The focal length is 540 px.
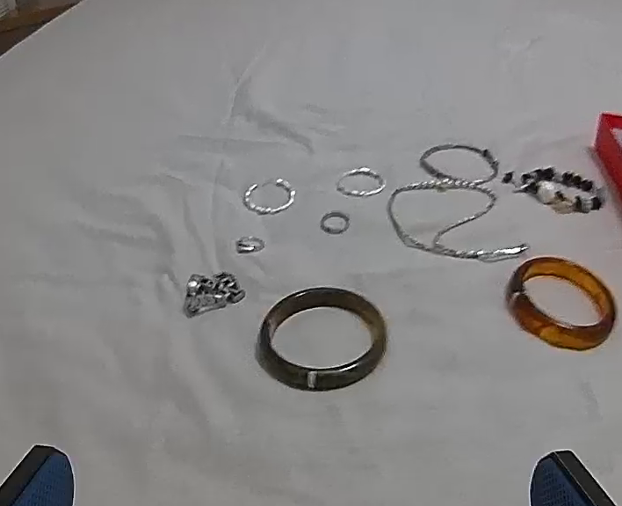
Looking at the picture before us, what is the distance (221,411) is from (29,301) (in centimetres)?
17.7

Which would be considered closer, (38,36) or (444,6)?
(444,6)

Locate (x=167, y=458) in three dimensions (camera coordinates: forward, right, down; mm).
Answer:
(250, -72, 102)

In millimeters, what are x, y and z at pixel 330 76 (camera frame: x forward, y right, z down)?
(629, 24, -213)

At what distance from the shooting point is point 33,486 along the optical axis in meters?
0.084

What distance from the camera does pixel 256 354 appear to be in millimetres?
301

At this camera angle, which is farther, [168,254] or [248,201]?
[248,201]

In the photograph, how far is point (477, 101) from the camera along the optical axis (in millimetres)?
559

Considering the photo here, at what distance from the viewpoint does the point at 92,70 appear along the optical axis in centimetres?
74.0

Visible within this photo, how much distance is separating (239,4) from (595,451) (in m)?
0.960

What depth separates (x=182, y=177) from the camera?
459 mm

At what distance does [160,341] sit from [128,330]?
0.024m

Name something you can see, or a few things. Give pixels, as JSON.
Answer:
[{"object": "dark bangle", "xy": [320, 338]}, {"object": "amber bangle", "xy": [560, 302]}, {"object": "beaded bracelet", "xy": [553, 191]}, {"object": "silver chain necklace", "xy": [442, 219]}]

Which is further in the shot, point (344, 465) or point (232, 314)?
point (232, 314)

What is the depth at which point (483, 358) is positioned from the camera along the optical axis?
0.952 feet

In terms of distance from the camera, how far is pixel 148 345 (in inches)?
12.25

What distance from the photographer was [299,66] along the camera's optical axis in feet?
2.155
